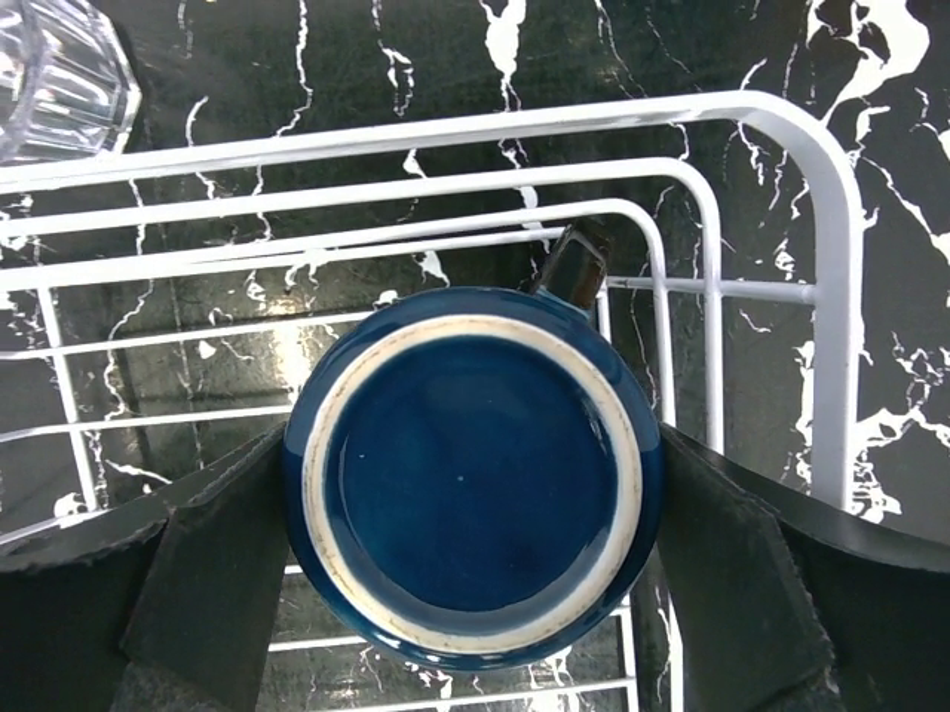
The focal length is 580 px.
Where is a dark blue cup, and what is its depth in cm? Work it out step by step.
Pixel: (472, 467)
Opposite edges: (423, 293), (521, 663)
Size in the image = √((521 - 423)² + (663 - 293)²) = 383 px
True size ≈ 7.7 cm
Depth = focal length × true size / size in the image = 580 × 7.7 / 383 = 11.7 cm
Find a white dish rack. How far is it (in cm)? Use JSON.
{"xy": [783, 122], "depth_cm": 9.7}
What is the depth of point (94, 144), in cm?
20.1
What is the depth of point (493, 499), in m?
0.12
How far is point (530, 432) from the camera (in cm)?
11.7
